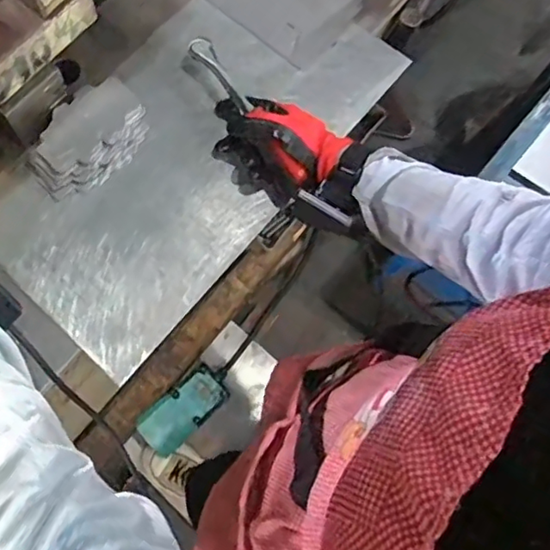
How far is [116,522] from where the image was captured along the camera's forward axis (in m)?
0.30

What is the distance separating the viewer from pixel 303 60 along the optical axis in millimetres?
678

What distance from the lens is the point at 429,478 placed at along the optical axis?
0.839 feet

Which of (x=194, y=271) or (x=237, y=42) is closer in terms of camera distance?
(x=194, y=271)

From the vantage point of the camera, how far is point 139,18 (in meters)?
0.69

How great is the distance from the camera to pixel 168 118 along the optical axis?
0.64m

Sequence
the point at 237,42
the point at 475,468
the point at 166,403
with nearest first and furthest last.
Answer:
the point at 475,468 < the point at 237,42 < the point at 166,403

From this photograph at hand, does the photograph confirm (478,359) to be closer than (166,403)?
Yes

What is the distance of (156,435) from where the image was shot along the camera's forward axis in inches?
49.48

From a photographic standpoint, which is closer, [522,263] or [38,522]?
[38,522]

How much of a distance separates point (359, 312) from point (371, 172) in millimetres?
1047

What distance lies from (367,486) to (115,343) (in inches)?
13.98

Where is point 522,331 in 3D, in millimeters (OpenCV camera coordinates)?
(107, 23, 277)

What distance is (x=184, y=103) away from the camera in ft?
2.13

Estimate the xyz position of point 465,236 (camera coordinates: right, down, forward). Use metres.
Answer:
(0.145, -0.033, 0.471)

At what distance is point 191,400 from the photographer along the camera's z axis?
1.29 meters

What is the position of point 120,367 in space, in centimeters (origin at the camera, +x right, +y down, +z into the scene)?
(-15.4, 8.9, 56.3)

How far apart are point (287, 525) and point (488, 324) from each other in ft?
0.85

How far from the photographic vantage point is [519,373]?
259mm

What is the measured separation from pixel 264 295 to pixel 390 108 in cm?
83.6

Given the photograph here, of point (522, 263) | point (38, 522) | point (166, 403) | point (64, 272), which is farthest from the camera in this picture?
point (166, 403)

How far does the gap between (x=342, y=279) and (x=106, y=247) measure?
0.99 m

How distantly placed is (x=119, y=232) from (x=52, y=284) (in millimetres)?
89
